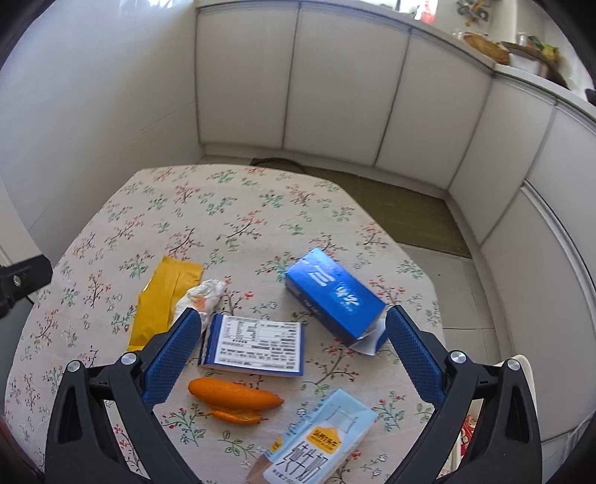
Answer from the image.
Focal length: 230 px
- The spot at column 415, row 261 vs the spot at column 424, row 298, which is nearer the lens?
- the spot at column 424, row 298
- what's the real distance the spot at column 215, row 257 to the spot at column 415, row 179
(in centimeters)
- 97.6 centimetres
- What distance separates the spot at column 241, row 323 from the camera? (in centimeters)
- 21.9 centimetres
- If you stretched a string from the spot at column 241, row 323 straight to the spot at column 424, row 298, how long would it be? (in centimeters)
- 24.4 centimetres
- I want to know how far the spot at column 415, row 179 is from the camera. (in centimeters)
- 92.3 centimetres
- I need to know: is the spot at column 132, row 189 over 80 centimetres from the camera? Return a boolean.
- false
